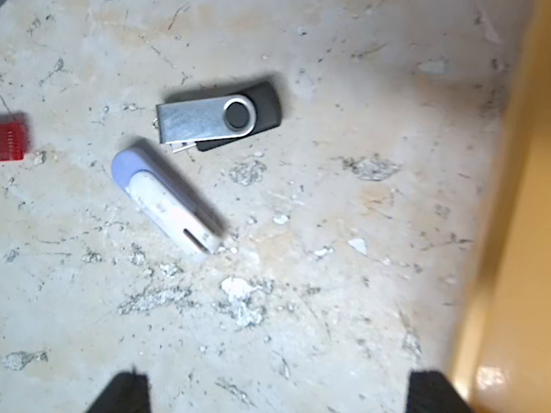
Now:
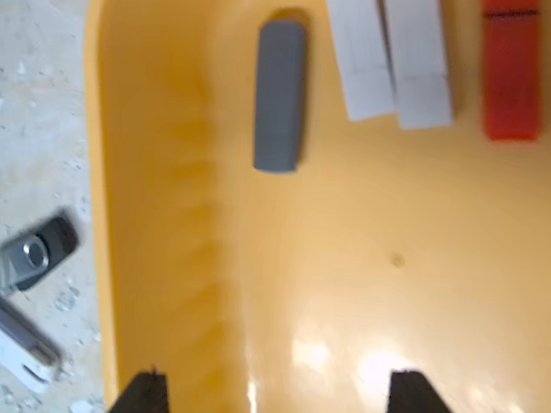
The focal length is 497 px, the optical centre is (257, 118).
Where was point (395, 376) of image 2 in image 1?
on the gripper
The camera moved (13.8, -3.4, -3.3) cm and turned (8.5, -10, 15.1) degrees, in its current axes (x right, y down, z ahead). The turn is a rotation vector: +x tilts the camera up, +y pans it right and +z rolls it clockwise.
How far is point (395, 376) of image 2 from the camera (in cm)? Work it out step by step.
In image 1: it moves with the camera, so can't triangulate
Depth by eye: about 9.2 cm
